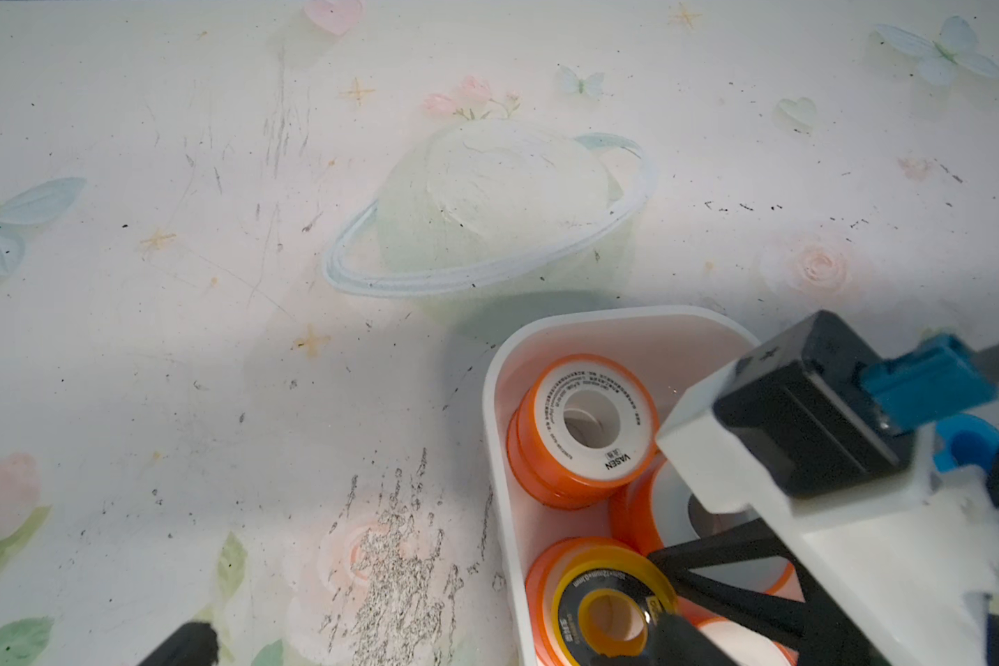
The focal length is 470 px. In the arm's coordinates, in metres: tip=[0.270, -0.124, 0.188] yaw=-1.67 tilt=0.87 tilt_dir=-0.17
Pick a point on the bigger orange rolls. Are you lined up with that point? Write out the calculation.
Bigger orange rolls: at (580, 433)
Spot straight below the gripper: (403, 588)
Error right in the picture ≈ 0.100 m
Error up in the picture ≈ 0.077 m
Picture right, in the arm's axes = (cos(yaw), sin(yaw)) = (cos(-1.67), sin(-1.67)) = (-0.099, -0.995)
Picture up, in the arm's axes = (-sin(yaw), cos(yaw)) = (0.995, -0.099)
Move = error right · picture right + error up · picture up = 0.100 · (-0.099, -0.995) + 0.077 · (0.995, -0.099) = (0.067, -0.107) m
Goal = tip + move = (0.270, -0.124) + (0.067, -0.107) = (0.337, -0.231) m
Distance to move = √(0.067² + (-0.107)²) = 0.126 m
Lined up (within 0.02 m)? 0.126 ≥ 0.02, so no
